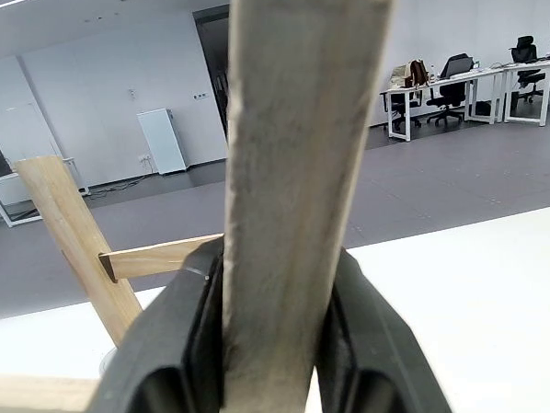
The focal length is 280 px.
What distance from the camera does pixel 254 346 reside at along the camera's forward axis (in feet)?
0.21

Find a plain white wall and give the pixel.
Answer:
(92,89)

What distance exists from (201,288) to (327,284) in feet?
0.09

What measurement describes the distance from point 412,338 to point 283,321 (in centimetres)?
2.7

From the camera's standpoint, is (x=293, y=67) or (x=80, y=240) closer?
(x=293, y=67)

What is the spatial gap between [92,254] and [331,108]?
26.5 centimetres

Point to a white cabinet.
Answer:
(161, 140)

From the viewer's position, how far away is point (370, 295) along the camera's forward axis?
0.205ft

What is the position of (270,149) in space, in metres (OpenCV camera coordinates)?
(-0.001, -0.011, 0.053)

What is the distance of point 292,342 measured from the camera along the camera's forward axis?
2.49 inches

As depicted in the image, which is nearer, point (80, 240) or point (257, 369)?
point (257, 369)

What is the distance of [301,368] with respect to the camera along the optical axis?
0.07 m

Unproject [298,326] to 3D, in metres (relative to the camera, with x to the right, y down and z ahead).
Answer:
(0.005, 0.027, 0.062)

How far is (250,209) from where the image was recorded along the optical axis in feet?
0.18

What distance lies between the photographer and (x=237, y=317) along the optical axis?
2.36 inches

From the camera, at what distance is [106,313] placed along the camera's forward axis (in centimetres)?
25.8

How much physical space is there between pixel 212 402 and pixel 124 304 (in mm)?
250

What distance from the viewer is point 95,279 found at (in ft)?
0.81

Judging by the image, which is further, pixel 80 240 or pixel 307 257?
pixel 80 240
